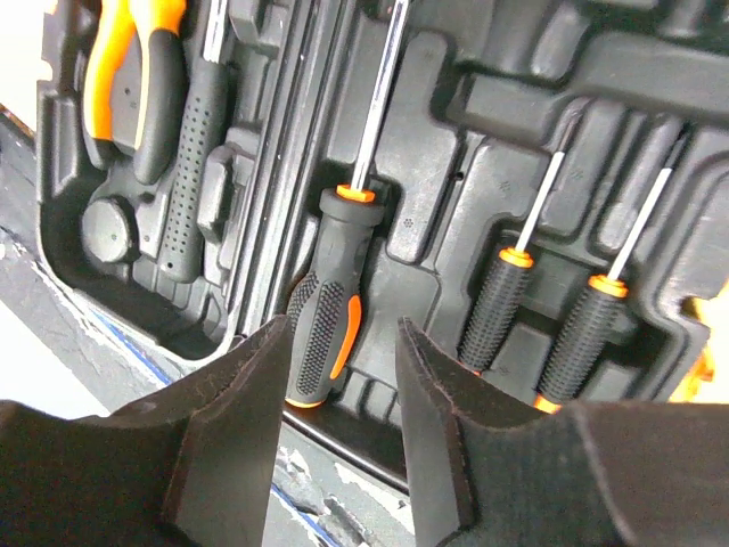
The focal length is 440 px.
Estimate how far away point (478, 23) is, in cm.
15.0
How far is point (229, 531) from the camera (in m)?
0.08
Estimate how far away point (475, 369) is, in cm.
16.1
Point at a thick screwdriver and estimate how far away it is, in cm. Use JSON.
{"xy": [203, 122], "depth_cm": 19.6}
